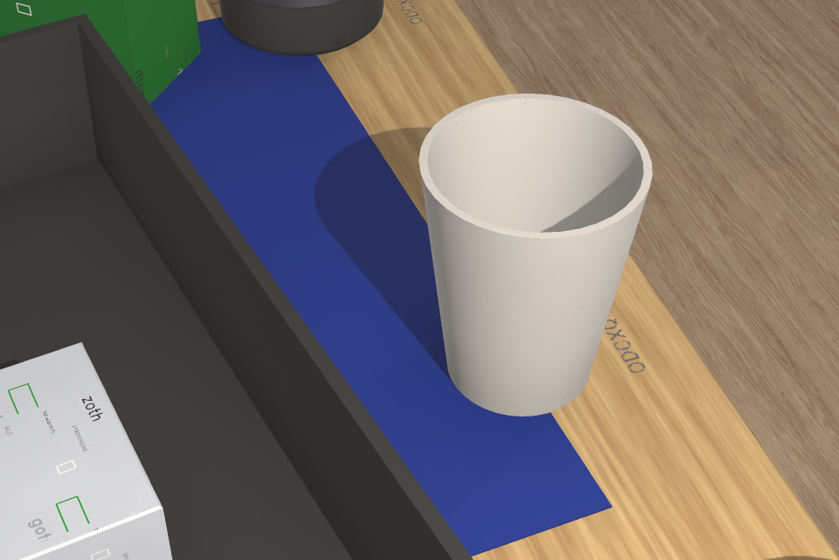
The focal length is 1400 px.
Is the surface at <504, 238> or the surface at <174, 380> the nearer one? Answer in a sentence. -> It's the surface at <504, 238>.
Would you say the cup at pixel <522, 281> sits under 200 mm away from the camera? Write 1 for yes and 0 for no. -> 0
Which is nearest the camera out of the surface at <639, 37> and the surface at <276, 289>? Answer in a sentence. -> The surface at <276, 289> is in front.
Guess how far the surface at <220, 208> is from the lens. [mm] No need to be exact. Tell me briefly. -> Estimated at 505 mm.
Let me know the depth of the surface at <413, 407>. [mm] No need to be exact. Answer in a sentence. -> The camera is 536 mm from the surface at <413, 407>.
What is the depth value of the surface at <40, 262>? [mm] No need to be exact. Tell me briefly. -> Somewhere near 590 mm.
